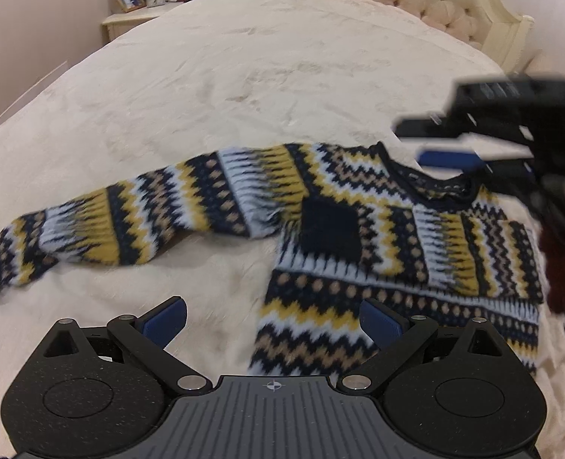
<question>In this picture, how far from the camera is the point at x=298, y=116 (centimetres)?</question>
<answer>40.3 centimetres</answer>
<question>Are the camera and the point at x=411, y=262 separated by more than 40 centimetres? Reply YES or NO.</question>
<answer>NO</answer>
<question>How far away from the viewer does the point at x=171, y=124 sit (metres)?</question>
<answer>0.342 metres</answer>
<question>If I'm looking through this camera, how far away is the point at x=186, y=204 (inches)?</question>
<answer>10.1 inches</answer>
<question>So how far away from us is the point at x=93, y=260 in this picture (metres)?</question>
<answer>0.213 metres</answer>
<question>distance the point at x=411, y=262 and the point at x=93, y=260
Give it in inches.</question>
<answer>12.4 inches</answer>
